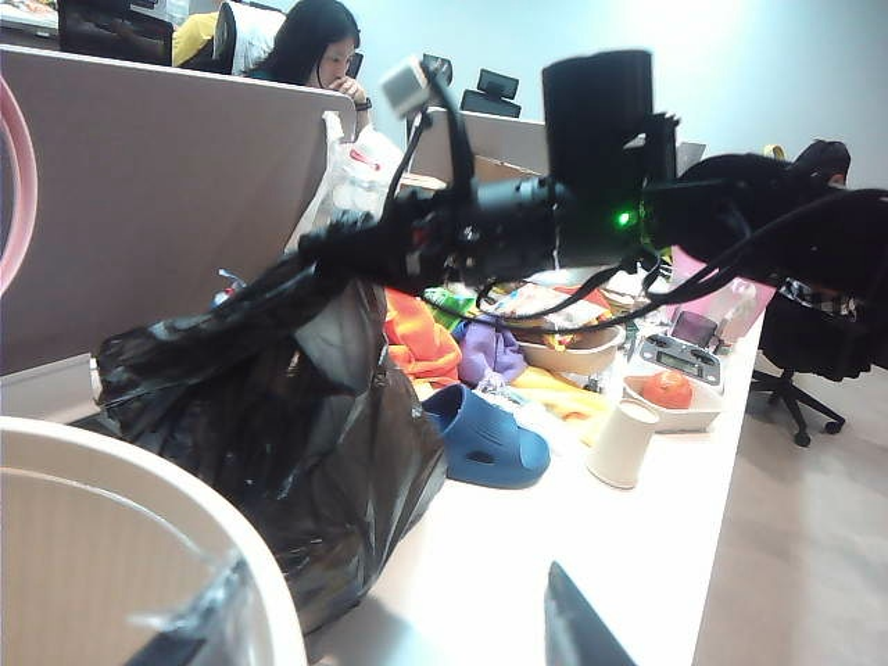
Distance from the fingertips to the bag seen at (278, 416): 35 cm.
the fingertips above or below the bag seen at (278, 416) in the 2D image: Below.
